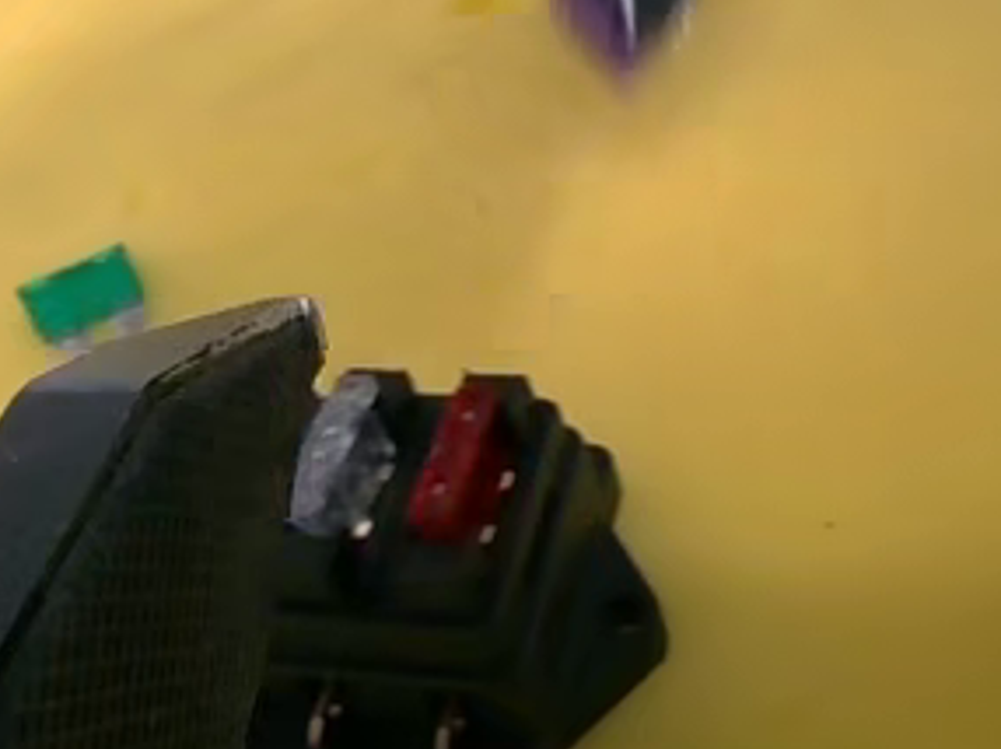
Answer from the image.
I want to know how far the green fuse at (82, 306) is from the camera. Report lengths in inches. 8.8
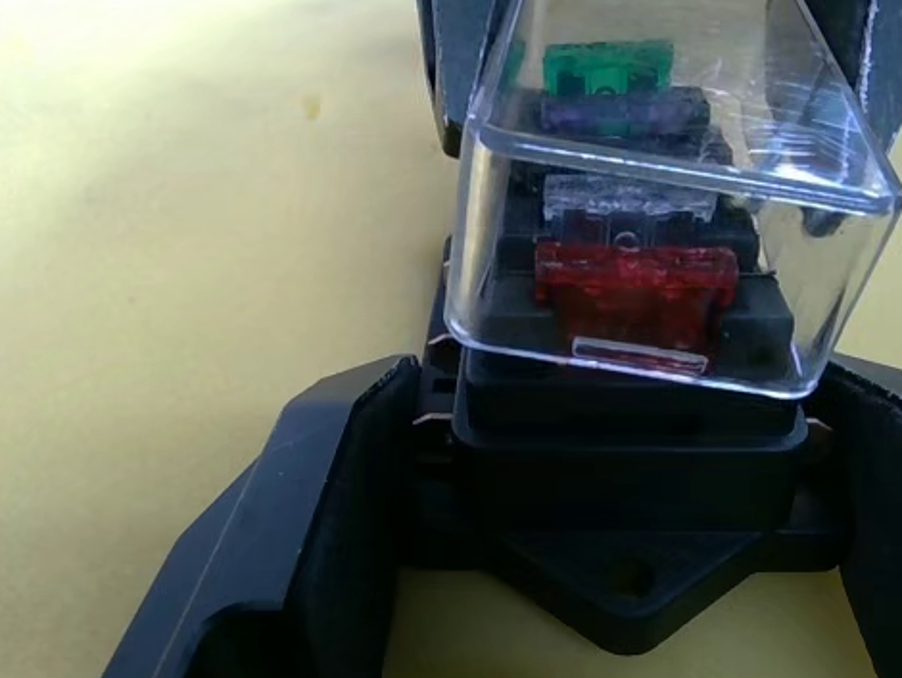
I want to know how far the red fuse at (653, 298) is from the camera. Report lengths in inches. 2.8
